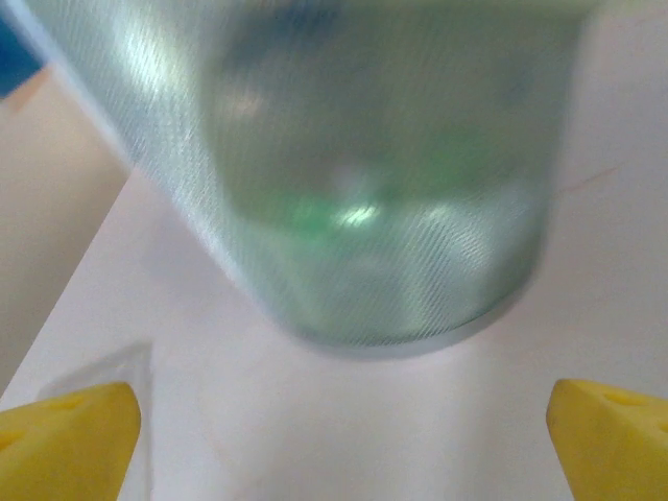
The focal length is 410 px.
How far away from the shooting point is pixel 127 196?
476 millimetres

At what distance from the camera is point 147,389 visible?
26.8cm

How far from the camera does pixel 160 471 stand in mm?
226

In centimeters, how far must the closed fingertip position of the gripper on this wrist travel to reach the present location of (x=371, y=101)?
8.6

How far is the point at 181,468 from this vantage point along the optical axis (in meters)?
0.22

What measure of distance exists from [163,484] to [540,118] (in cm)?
25.5

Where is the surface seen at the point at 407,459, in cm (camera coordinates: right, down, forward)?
(3.4, 9.9, 19.3)

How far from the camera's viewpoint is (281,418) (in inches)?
8.92

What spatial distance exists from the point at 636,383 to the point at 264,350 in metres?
0.20

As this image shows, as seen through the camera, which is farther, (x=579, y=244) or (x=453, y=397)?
(x=579, y=244)

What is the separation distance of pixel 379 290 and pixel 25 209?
0.41m

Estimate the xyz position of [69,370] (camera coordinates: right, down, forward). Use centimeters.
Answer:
(-19.7, 8.9, 30.3)

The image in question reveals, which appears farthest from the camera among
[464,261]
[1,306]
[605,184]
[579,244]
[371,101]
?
[1,306]

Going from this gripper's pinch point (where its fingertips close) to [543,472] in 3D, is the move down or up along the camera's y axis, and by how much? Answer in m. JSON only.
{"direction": "down", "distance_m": 0.060}

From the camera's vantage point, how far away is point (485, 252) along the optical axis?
7.45 inches

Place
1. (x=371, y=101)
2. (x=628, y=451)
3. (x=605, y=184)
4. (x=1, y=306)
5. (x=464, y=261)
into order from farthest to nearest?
(x=1, y=306)
(x=605, y=184)
(x=464, y=261)
(x=371, y=101)
(x=628, y=451)

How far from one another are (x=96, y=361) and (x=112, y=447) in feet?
0.83

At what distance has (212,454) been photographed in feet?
0.73

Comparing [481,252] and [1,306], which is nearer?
[481,252]

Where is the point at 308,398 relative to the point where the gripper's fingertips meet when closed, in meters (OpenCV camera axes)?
(-0.016, 0.048, 0.136)

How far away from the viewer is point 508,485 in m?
0.17

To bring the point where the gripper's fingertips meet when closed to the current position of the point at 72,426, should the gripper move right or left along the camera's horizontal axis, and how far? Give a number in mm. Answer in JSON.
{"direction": "left", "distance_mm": 49}

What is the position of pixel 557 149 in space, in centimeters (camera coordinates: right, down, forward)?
(16.9, -7.6, 30.9)

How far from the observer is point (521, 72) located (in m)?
0.13

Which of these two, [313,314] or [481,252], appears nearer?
[481,252]

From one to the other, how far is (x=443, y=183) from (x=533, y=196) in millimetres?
67

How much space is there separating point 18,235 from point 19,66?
19.9cm
